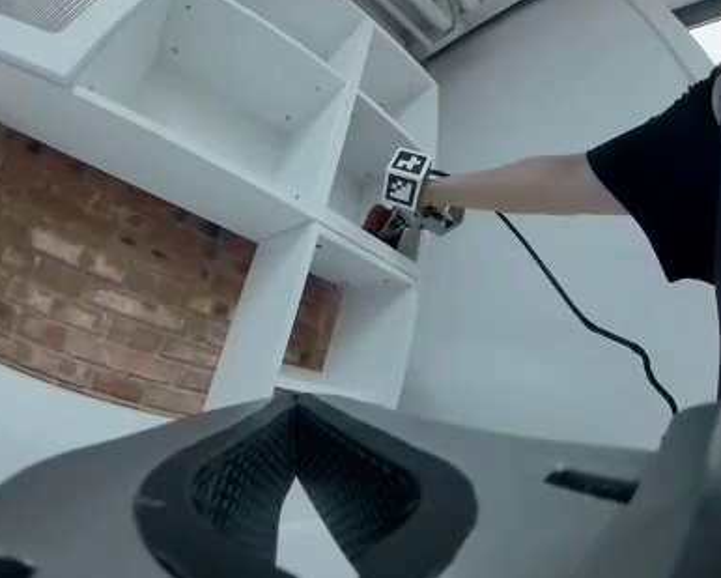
The scene depth at the spot at pixel (380, 10) is 108.6 centimeters.
The range from the camera to the spot at pixel (185, 380) is 55.5 centimeters.
In this photo, of the spot at pixel (324, 483) and the spot at pixel (212, 290), the more distant one is the spot at pixel (212, 290).
In camera coordinates, the spot at pixel (479, 268) has a depth of 90.8 centimeters.
The distance between the lens and the spot at pixel (197, 221) is 57.5 centimeters.
The distance from the camera to the spot at pixel (99, 240) comes out to 42.4 centimeters.
The spot at pixel (212, 290) and the spot at pixel (479, 268) sit about 79.1 centimeters from each other.
